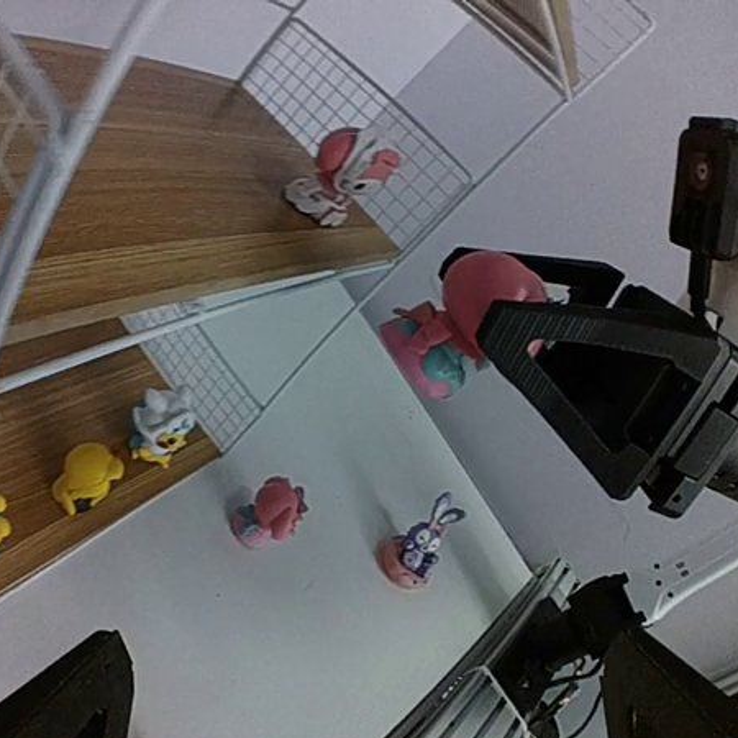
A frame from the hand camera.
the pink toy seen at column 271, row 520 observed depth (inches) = 17.0
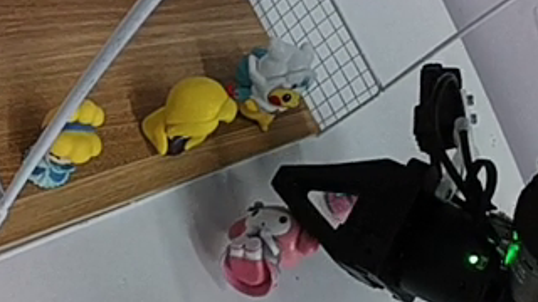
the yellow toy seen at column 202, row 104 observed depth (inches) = 12.3
